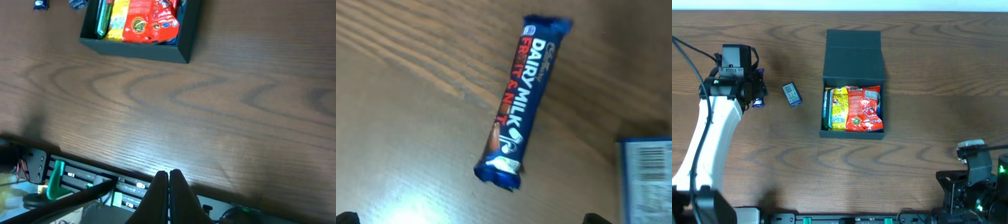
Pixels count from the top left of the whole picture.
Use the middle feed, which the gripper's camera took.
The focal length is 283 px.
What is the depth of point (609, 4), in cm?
24.1
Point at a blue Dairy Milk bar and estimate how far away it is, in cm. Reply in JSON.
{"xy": [521, 101], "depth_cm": 22.3}
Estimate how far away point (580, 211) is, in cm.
23.3
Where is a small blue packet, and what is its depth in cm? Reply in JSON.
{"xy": [653, 187], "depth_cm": 20.7}
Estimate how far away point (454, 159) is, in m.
0.246
